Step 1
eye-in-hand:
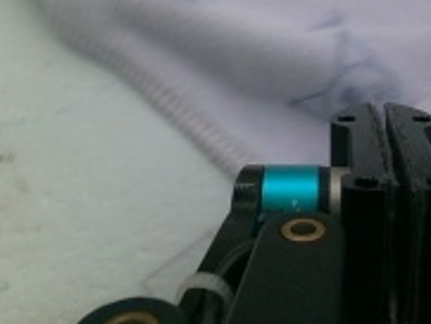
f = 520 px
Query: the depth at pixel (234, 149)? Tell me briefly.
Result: Somewhere near 14.8 centimeters.
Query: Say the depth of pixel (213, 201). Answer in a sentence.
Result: Its depth is about 14.1 centimeters.
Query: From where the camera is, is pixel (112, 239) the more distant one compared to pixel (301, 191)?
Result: yes
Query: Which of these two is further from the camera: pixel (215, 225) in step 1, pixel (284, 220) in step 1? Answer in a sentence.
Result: My answer is pixel (215, 225) in step 1.
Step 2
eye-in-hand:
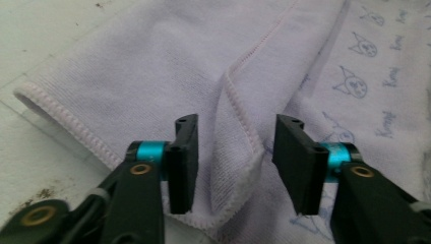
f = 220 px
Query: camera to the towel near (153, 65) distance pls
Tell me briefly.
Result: Looks like 14.1 centimeters.
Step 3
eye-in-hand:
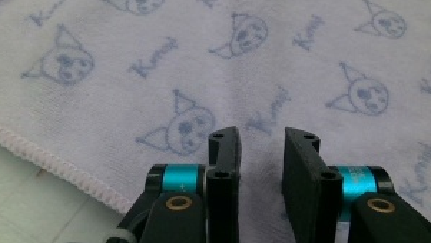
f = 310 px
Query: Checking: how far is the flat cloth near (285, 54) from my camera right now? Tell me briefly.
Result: Roughly 14.5 centimeters from the viewpoint.
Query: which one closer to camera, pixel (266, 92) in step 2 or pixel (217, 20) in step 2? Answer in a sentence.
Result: I'd say pixel (266, 92) in step 2.
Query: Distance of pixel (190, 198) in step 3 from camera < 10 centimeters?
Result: yes
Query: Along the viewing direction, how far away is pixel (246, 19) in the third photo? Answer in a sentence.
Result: It's roughly 15.8 centimeters from the lens.
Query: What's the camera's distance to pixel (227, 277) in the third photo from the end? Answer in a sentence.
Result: The camera is 7.2 centimeters from pixel (227, 277) in the third photo from the end.
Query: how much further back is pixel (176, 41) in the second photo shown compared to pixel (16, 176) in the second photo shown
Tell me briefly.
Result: by 5.4 centimeters
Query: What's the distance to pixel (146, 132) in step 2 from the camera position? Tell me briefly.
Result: Roughly 10.8 centimeters from the viewpoint.
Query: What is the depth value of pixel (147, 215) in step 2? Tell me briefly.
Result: 5.1 centimeters or so.
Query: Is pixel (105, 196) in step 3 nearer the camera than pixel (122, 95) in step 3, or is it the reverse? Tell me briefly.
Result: Pixel (105, 196) in step 3, I think.
